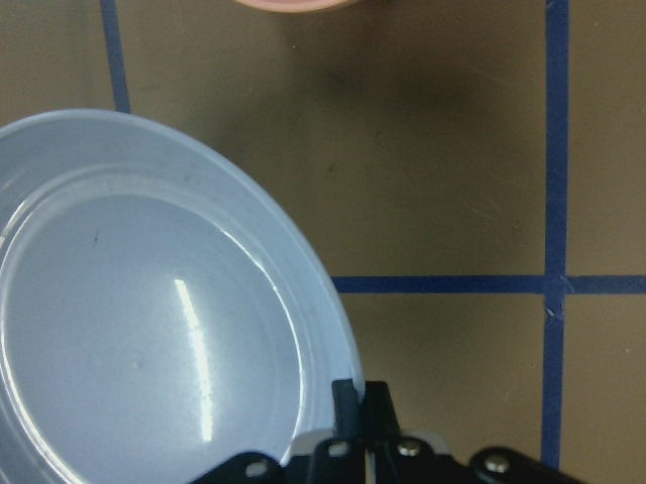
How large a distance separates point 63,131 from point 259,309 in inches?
3.61

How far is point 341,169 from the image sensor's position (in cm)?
25.4

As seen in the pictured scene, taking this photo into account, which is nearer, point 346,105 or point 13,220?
point 13,220

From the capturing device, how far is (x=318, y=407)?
0.586ft

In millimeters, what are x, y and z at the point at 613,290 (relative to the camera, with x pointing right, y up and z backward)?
(143, -26, -233)

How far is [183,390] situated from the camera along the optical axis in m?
0.186

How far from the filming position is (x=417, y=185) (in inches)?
9.69

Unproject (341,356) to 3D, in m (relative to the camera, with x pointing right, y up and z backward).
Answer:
(0.004, -0.042, -0.167)

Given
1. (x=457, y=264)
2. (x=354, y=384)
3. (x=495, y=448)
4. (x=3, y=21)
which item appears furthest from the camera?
(x=3, y=21)

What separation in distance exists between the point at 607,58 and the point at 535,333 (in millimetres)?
139

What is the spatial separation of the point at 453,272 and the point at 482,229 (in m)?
0.028

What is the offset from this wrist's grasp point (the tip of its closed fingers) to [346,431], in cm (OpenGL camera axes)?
(-0.6, 0.9, 3.6)

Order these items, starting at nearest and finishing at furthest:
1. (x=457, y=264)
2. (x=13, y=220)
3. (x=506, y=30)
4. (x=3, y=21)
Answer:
(x=13, y=220) < (x=506, y=30) < (x=457, y=264) < (x=3, y=21)

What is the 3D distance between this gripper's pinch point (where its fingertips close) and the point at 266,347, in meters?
0.043

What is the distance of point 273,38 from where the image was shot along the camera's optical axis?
0.815 ft

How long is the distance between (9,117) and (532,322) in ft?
1.114

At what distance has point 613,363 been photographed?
240 mm

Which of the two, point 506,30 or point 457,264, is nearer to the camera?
point 506,30

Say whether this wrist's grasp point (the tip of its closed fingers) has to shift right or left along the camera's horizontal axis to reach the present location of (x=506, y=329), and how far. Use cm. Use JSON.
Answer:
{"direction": "right", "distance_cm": 8.4}

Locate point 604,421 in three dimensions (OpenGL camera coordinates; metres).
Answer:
(0.147, -0.098, -0.247)

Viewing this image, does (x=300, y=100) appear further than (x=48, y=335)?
Yes

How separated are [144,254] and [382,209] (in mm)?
128

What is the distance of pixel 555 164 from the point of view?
228 millimetres

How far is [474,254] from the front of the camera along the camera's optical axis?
0.807 feet

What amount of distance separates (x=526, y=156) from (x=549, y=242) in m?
0.045

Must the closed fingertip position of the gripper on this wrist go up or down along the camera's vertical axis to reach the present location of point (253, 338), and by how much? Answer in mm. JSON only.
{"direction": "up", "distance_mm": 22}

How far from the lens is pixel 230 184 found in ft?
0.517
